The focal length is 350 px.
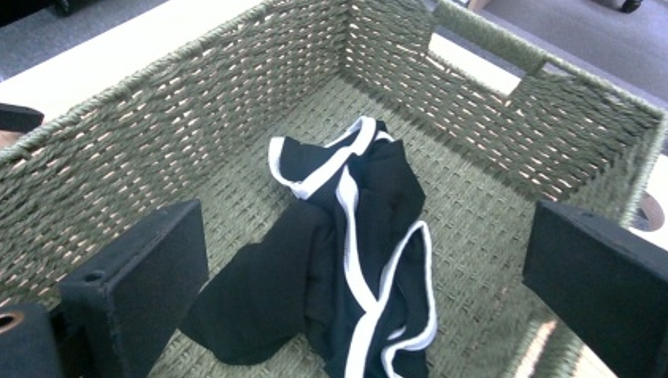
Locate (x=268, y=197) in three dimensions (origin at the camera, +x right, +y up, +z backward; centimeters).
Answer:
(-5.5, -0.7, -29.1)

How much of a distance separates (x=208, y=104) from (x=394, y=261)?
0.569ft

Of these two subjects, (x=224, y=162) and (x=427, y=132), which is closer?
(x=224, y=162)

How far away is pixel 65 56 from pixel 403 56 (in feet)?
1.160

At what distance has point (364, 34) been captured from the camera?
1.072 ft

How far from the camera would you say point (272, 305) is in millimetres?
195

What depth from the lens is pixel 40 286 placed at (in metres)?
0.227

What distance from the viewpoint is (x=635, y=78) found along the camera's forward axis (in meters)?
1.329

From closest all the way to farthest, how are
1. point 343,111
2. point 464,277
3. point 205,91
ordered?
point 205,91
point 464,277
point 343,111

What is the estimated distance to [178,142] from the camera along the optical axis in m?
0.247

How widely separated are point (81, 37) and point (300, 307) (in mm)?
1588

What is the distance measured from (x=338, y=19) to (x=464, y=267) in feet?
0.798

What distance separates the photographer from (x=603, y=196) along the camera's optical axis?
21.3 centimetres

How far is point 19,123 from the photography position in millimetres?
281

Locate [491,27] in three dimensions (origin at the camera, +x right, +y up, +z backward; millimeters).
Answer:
(113, 115, -245)

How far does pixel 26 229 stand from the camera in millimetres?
195

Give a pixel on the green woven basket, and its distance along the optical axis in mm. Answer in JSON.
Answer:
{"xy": [195, 127], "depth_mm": 252}
